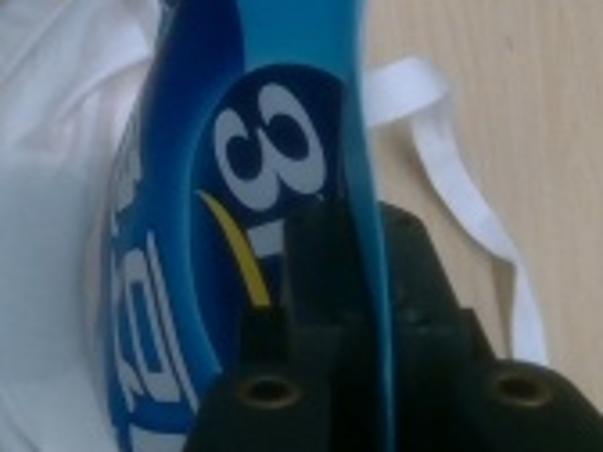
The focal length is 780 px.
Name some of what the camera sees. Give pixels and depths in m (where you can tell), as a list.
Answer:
- tote bag (16, 249): 0.333 m
- pouch (267, 12)

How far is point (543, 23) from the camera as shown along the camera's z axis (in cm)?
47.2

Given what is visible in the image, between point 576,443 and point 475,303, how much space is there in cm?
38.7

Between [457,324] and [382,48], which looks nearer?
[457,324]

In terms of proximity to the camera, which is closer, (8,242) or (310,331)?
(310,331)

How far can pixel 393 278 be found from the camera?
0.291ft

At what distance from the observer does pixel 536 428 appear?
66mm

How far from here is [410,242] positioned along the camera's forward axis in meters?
0.097

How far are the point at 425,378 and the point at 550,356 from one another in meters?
0.400

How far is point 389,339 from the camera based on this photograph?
0.262ft

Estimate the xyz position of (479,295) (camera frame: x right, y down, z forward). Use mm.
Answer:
(99, 39, 444)

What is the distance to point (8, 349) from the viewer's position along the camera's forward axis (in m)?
0.331

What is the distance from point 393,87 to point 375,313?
259 mm

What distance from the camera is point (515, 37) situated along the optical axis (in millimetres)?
466

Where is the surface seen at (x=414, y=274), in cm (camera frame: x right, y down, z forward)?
(1.3, 0.5, 9.0)

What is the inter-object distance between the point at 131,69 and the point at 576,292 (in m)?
0.284

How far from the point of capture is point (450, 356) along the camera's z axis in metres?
0.079

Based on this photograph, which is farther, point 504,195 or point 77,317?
point 504,195
